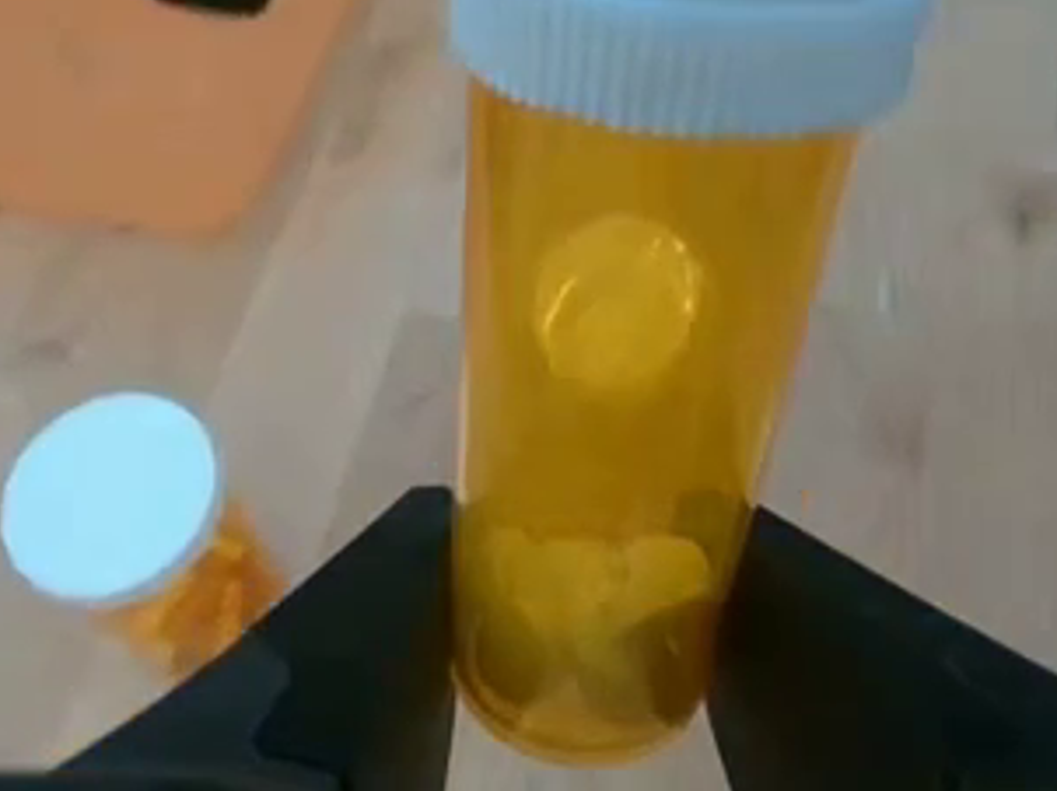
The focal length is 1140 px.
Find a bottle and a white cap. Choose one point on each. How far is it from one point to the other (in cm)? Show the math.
Bottle: at (127, 540), depth ~ 21.8 cm
White cap: at (687, 8), depth ~ 5.3 cm
Gap in the image plane ~ 9.3 cm
Depth gap = 21.8 - 5.3 = 16.5 cm
Total distance = sqrt(gap in the image plane**2 + depth gap**2) = sqrt(9.3**2 + 16.5**2) = 18.9 cm
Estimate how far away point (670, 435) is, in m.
0.07
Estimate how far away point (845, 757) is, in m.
0.07
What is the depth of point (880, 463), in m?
0.28
